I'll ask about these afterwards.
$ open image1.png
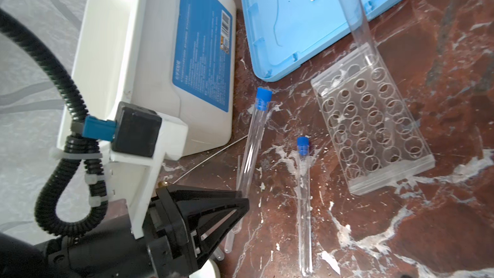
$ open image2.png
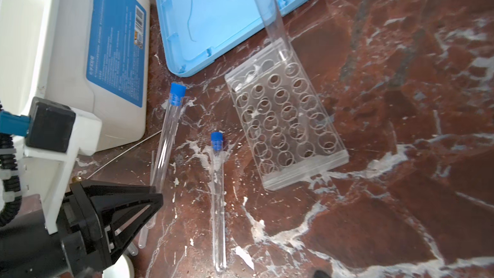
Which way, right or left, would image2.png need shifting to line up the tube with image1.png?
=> right
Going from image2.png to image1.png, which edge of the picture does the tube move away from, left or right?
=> left
